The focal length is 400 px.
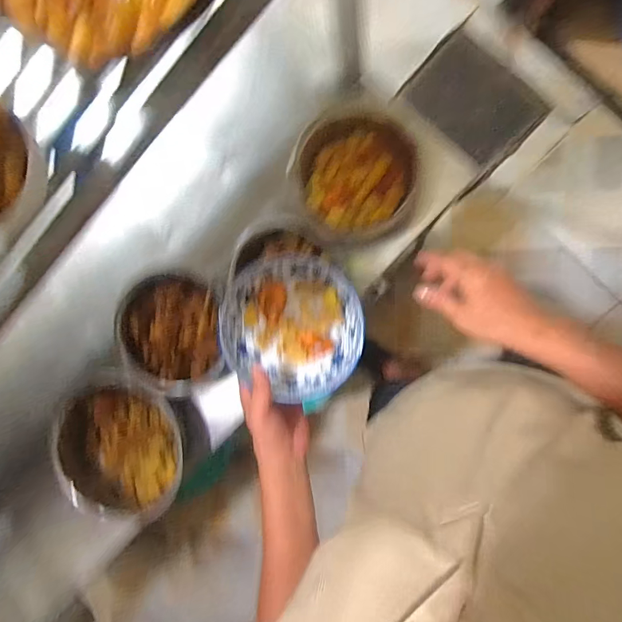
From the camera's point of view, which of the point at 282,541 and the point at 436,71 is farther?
the point at 436,71

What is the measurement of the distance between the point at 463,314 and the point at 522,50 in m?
1.33

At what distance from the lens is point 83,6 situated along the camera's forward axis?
1.198 ft

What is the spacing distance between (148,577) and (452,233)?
5.414 ft

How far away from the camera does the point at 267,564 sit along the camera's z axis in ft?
1.53

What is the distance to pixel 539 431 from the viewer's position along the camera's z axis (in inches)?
11.95

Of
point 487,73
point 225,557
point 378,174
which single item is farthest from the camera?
point 225,557

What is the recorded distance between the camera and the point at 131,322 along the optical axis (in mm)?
693

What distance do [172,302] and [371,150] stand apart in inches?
15.94

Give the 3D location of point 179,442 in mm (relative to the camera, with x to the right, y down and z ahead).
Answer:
(-224, 224, 684)

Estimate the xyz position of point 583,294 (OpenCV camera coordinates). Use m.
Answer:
(0.851, -0.053, 1.252)

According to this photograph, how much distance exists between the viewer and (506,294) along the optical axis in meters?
0.40

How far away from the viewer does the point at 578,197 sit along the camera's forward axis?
1.33m

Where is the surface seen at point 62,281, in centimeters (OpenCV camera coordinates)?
(-49.5, -5.9, 79.7)

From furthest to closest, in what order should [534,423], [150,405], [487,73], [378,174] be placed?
1. [487,73]
2. [150,405]
3. [378,174]
4. [534,423]

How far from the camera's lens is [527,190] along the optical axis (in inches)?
53.69

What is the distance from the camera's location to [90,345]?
0.80 meters

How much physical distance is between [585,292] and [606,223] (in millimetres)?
250

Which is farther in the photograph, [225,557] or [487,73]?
[225,557]

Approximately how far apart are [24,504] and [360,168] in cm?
98.2

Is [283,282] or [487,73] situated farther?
[487,73]

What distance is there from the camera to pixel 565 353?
378 millimetres

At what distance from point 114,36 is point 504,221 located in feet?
3.95
